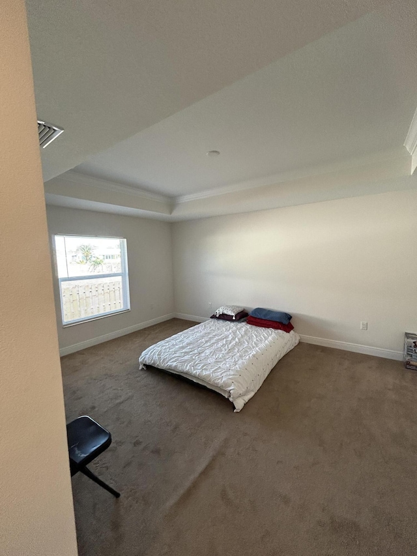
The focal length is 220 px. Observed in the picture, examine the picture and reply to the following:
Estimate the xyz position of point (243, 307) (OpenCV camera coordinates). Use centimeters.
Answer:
(67, 57, 435)

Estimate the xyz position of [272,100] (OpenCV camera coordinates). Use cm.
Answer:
(45, -127, 160)

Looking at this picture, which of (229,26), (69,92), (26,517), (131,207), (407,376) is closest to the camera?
(26,517)

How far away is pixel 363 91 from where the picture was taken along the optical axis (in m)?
1.52

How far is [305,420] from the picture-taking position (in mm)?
2043

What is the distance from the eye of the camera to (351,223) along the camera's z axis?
3229 millimetres

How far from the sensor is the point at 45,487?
0.63 meters

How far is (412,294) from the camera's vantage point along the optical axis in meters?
2.93

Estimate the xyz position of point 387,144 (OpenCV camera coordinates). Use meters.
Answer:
(1.79, -1.34, 2.25)

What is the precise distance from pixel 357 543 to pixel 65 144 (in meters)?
3.00

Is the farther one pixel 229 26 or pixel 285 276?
pixel 285 276

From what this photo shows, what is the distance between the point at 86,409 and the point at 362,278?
12.5ft

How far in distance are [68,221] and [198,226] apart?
2372mm

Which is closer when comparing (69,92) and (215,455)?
(69,92)

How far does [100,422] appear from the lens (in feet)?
6.88

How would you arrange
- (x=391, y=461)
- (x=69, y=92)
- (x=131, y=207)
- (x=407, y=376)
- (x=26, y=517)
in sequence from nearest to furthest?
1. (x=26, y=517)
2. (x=69, y=92)
3. (x=391, y=461)
4. (x=407, y=376)
5. (x=131, y=207)

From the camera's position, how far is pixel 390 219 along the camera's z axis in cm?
298

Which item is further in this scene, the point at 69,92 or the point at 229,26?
the point at 69,92

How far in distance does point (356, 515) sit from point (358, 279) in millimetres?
2703

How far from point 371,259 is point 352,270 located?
0.86 ft

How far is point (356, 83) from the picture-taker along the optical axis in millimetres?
1450

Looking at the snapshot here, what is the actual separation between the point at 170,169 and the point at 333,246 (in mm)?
2594

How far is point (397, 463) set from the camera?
1.62 m
